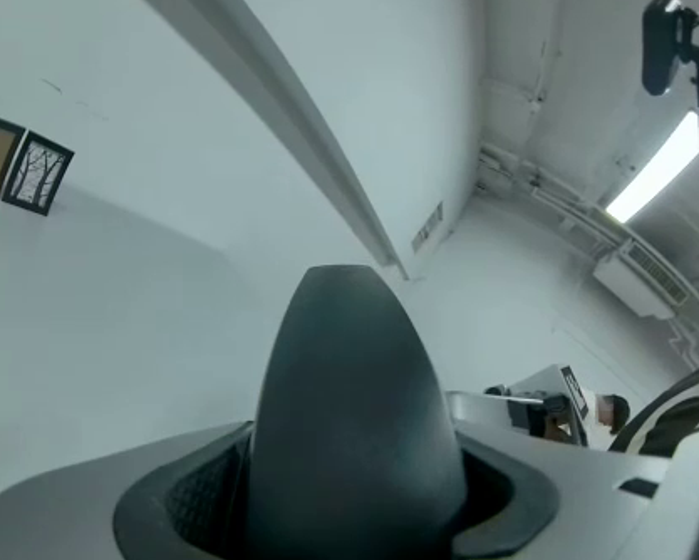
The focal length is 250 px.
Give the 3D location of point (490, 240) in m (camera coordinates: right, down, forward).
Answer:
(1.703, -0.499, 2.855)

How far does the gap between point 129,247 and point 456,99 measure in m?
1.967

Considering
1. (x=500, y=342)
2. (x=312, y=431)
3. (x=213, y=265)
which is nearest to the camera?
(x=312, y=431)

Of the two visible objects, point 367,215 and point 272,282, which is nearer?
point 272,282

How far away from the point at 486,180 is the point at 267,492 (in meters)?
3.323

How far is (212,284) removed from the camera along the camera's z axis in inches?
28.60

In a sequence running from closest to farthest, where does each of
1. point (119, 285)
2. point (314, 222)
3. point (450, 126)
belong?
point (119, 285), point (314, 222), point (450, 126)

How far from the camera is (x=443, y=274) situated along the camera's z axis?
2.954m

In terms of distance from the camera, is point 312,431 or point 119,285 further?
point 119,285

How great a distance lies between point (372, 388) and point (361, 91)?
1.178 metres

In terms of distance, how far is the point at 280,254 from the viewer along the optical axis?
1.362m

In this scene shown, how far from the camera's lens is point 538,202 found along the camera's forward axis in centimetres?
240.7

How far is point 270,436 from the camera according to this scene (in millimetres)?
71

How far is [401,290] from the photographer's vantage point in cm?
304.8

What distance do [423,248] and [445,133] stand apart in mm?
1273

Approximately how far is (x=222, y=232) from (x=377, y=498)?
1.134m

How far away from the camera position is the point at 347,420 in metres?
0.076

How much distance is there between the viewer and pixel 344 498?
0.057 metres

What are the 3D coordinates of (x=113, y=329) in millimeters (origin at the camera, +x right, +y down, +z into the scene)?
(-384, 73, 312)

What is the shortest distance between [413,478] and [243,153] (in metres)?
1.074

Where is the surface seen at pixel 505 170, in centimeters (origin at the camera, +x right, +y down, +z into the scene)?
(161.3, -116.6, 232.4)

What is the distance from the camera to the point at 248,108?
78.4cm

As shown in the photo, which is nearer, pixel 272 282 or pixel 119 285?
pixel 119 285
